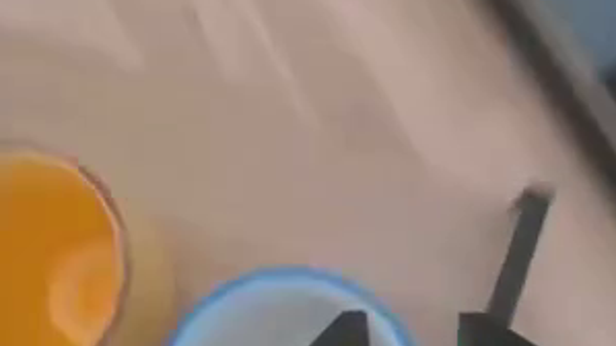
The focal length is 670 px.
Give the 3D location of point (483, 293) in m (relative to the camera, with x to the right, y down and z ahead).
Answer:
(0.084, 0.057, 0.307)

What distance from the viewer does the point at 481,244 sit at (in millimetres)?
313

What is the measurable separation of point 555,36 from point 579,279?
181 millimetres

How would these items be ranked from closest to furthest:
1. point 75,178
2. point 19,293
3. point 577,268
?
point 75,178
point 19,293
point 577,268

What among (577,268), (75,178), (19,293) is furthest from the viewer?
(577,268)

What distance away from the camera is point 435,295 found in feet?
1.01

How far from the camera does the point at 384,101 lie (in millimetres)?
484

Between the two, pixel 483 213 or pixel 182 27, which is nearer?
pixel 483 213

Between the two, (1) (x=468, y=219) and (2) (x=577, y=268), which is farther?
(2) (x=577, y=268)

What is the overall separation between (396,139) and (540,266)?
13.6cm

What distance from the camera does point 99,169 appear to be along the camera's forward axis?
1.098ft

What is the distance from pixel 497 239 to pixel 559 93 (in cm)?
20.9

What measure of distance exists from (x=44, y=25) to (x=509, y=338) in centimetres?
50.1

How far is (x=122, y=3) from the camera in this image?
0.52 metres

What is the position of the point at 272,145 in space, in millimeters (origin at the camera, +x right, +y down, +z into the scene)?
(-17, -13, 331)

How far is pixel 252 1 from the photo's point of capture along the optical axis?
20.09 inches

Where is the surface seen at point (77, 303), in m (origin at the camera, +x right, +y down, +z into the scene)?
(-0.111, 0.064, 0.320)

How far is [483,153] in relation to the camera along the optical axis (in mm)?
470

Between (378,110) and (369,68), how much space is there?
0.106 ft

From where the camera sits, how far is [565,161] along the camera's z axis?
0.47 meters

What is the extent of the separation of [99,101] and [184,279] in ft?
0.33

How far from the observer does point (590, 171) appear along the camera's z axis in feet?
1.52

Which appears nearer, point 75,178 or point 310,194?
point 75,178
